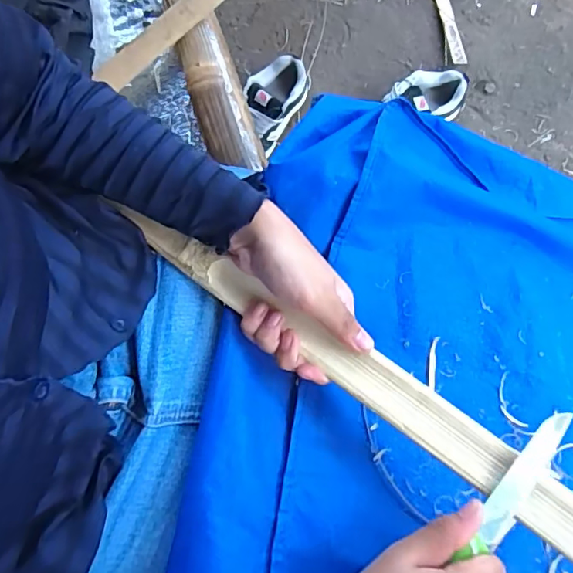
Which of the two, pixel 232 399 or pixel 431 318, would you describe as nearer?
pixel 232 399

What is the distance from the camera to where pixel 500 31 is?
42.11 inches

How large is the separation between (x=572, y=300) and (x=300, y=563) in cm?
33.1

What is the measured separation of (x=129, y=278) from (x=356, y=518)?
0.773 ft

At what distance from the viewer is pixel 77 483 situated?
361 mm

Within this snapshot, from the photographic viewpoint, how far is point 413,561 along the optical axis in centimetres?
33.3

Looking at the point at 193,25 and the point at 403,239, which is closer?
the point at 403,239

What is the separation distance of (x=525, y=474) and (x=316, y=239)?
0.21 metres

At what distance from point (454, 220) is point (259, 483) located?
9.81 inches

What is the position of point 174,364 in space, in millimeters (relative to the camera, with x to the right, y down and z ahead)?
(-78, 51, 393)

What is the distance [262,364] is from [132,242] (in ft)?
0.44

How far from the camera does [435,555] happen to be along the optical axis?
33.3cm

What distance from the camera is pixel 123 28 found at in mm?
598

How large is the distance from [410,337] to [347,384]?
86 mm

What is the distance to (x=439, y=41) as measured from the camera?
104.5 cm

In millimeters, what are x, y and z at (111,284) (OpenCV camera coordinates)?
(-127, -6, 396)

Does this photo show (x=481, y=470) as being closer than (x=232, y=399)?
Yes

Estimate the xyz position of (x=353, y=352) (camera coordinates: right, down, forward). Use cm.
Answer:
(4.9, 4.3, 37.7)

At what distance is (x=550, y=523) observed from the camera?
0.34 meters

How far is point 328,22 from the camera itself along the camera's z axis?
3.573 feet

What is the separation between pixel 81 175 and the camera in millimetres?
395

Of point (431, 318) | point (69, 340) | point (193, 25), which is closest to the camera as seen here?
point (69, 340)

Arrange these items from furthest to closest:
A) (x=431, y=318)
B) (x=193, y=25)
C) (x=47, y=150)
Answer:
1. (x=193, y=25)
2. (x=431, y=318)
3. (x=47, y=150)
